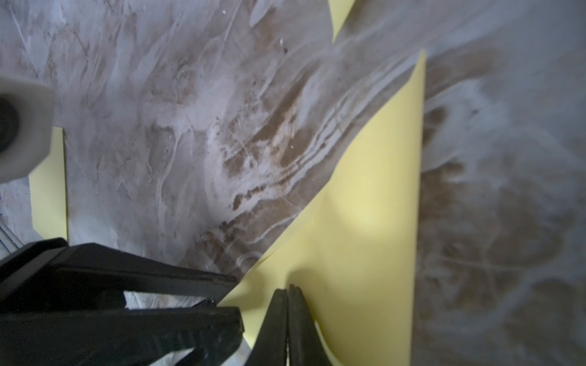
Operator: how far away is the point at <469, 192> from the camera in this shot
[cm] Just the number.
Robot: 6.4
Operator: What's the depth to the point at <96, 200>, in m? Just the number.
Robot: 0.193
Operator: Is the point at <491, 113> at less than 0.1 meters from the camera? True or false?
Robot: true
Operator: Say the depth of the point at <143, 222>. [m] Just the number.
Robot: 0.157
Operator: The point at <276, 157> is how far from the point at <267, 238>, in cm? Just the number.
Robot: 3.8
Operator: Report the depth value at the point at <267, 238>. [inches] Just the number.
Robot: 4.0
